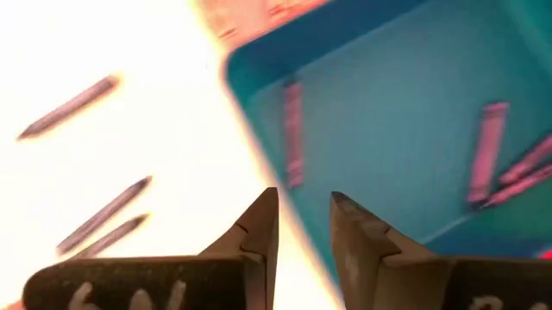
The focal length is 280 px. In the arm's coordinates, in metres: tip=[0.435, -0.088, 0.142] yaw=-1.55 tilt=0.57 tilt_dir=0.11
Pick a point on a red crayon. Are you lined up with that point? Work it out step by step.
Red crayon: pixel (495, 110)
Spot straight below the gripper: (299, 209)
Error right in the image ~ 0.158 m
Error up in the image ~ 0.078 m
Image right, in the arm's axes = (cos(yaw), sin(yaw)) = (cos(-1.55), sin(-1.55)) = (0.021, -1.000)
Image up, in the arm's axes = (-sin(yaw), cos(yaw)) = (1.000, 0.021)
Move = error right * image right + error up * image up = 0.158 * (0.021, -1.000) + 0.078 * (1.000, 0.021) = (0.081, -0.156) m
New position = tip + move = (0.435, -0.088) + (0.081, -0.156) = (0.516, -0.244) m
Length of the move = sqrt(0.081**2 + (-0.156)**2) = 0.176 m
Lined up (within 0.02 m)? 0.176 >= 0.02, so no
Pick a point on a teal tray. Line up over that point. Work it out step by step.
Teal tray: pixel (401, 64)
Spot straight below the gripper: (299, 209)
Error right in the image ~ 0.083 m
Error up in the image ~ 0.116 m
Image right, in the arm's axes = (cos(yaw), sin(yaw)) = (cos(-1.55), sin(-1.55)) = (0.021, -1.000)
Image up, in the arm's axes = (-sin(yaw), cos(yaw)) = (1.000, 0.021)
Move = error right * image right + error up * image up = 0.083 * (0.021, -1.000) + 0.116 * (1.000, 0.021) = (0.118, -0.081) m
New position = tip + move = (0.435, -0.088) + (0.118, -0.081) = (0.553, -0.169) m
Length of the move = sqrt(0.118**2 + (-0.081)**2) = 0.143 m
Lined up before the move (within 0.02 m)? 0.143 >= 0.02, so no
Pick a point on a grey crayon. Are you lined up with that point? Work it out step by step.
Grey crayon: pixel (92, 224)
Spot straight below the gripper: (299, 209)
Error right in the image ~ -0.162 m
Error up in the image ~ -0.014 m
Image right, in the arm's axes = (cos(yaw), sin(yaw)) = (cos(-1.55), sin(-1.55)) = (0.021, -1.000)
Image up, in the arm's axes = (-sin(yaw), cos(yaw)) = (1.000, 0.021)
Move = error right * image right + error up * image up = -0.162 * (0.021, -1.000) + (-0.014) * (1.000, 0.021) = (-0.017, 0.162) m
New position = tip + move = (0.435, -0.088) + (-0.017, 0.162) = (0.418, 0.074) m
Length of the move = sqrt((-0.017)**2 + 0.162**2) = 0.163 m
Lined up (within 0.02 m)? 0.163 >= 0.02, so no
